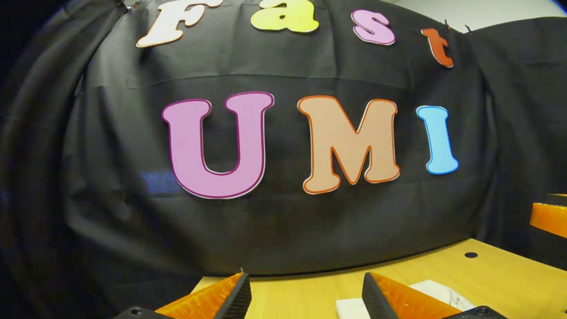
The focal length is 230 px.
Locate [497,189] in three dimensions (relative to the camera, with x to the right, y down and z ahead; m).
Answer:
(0.946, 0.119, 0.630)

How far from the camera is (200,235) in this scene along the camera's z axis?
22.63 inches

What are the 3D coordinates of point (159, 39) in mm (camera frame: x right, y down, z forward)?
(-419, -456, 537)

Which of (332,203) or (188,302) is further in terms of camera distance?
(332,203)

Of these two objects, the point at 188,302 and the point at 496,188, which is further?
the point at 496,188

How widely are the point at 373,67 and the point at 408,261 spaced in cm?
76.7

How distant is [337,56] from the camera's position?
623mm

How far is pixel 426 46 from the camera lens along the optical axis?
2.258ft

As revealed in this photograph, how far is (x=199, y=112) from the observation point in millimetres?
564

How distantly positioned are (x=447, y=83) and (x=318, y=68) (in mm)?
568

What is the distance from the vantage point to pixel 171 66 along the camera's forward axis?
0.551 metres

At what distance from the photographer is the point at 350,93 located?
61.8 centimetres

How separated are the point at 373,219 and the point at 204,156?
534 millimetres

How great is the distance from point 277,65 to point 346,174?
0.415 meters

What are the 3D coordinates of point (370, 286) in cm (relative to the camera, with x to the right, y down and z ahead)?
(5.1, 8.7, 10.5)

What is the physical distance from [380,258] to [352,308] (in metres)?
0.275

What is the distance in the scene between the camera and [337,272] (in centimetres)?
62.0

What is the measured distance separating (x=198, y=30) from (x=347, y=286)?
1.013 meters

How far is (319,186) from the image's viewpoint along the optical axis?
597 mm

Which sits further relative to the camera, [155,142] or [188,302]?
[155,142]

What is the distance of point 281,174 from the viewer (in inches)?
23.15
